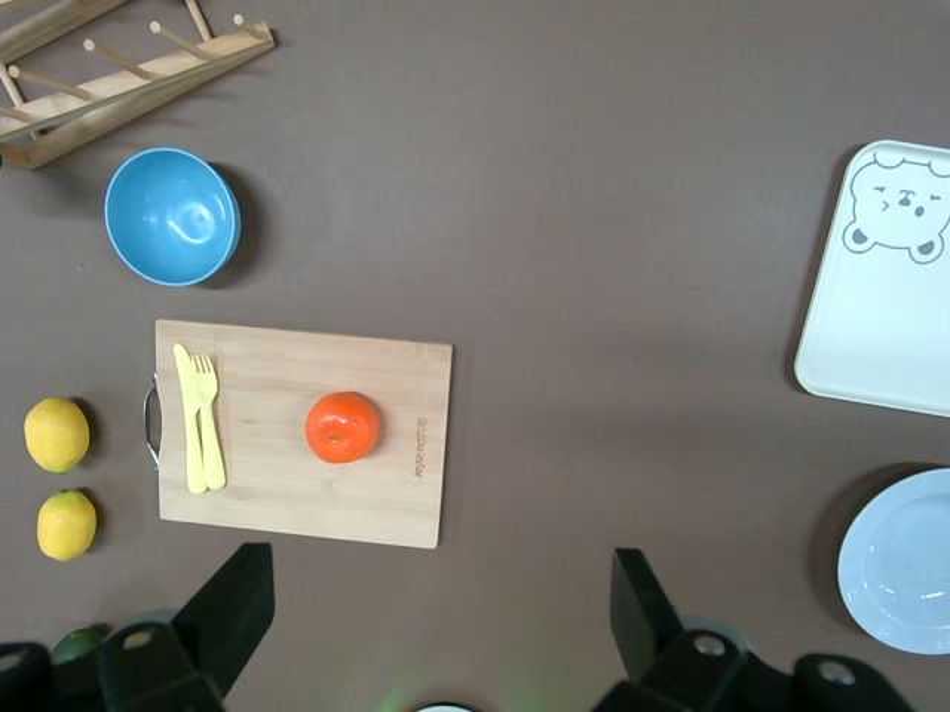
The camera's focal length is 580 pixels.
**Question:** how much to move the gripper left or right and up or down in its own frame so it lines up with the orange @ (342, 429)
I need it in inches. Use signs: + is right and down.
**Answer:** [-5.1, 1.7]

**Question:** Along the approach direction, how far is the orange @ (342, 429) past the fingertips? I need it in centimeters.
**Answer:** 41.6

